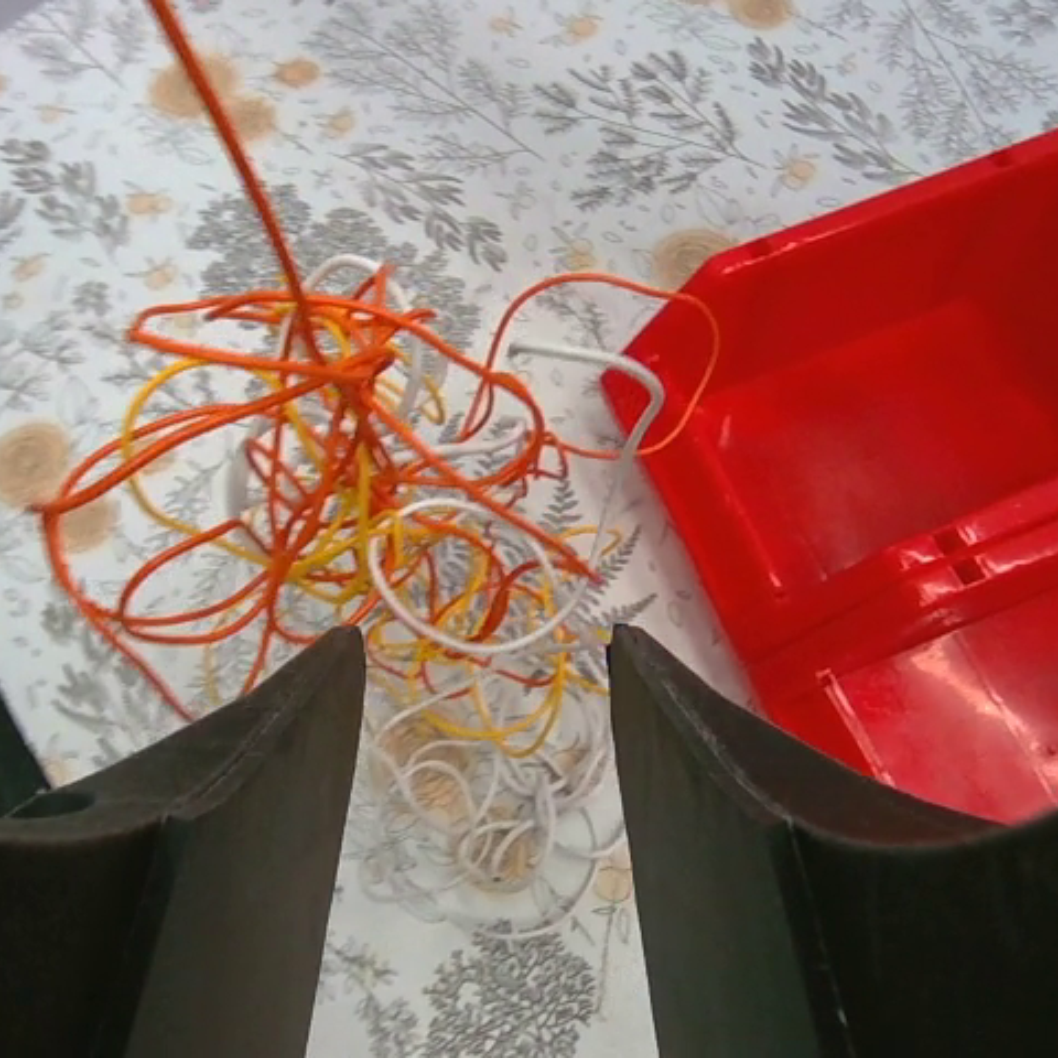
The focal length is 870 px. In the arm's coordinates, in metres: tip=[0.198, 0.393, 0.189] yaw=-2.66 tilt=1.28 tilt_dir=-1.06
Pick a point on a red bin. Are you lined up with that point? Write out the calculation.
Red bin: at (889, 419)
Where the gripper would land if it went straight down: (539, 785)
Gap right in the picture ≈ 0.141 m
Gap up in the picture ≈ 0.136 m
Picture right, in the arm's axes = (cos(yaw), sin(yaw)) = (cos(-2.66), sin(-2.66)) = (-0.886, -0.463)
Picture up, in the arm's axes = (-sin(yaw), cos(yaw)) = (0.463, -0.886)
Move = gap right × picture right + gap up × picture up = 0.141 × (-0.886, -0.463) + 0.136 × (0.463, -0.886) = (-0.062, -0.186) m
New position = tip + move = (0.198, 0.393) + (-0.062, -0.186) = (0.136, 0.207) m
Length of the move = √((-0.062)² + (-0.186)²) = 0.196 m
Lined up (within 0.02 m)? 0.196 ≥ 0.02, so no
